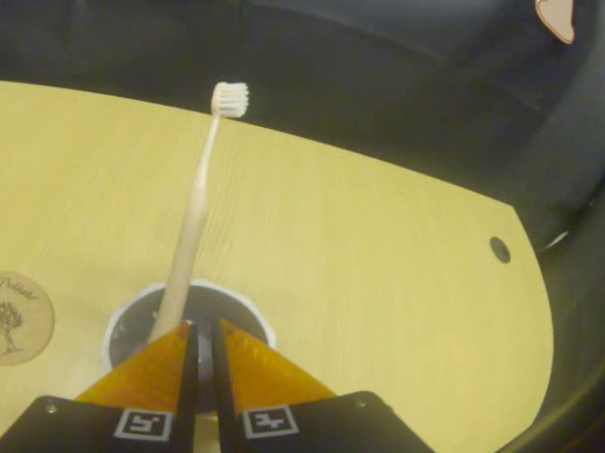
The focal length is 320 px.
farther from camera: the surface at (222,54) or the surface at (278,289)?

the surface at (222,54)

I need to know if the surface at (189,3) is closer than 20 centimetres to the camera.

no

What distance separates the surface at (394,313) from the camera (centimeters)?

29.4 centimetres

